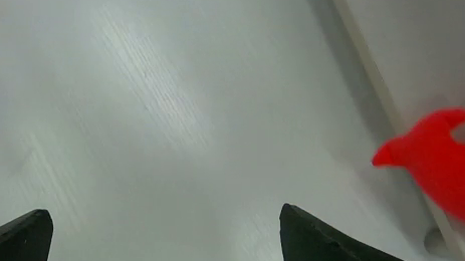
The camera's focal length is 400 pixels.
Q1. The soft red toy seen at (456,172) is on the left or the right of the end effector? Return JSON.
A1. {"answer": "right"}

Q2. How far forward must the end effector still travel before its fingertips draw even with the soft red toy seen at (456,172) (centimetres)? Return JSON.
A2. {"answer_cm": 7.0}

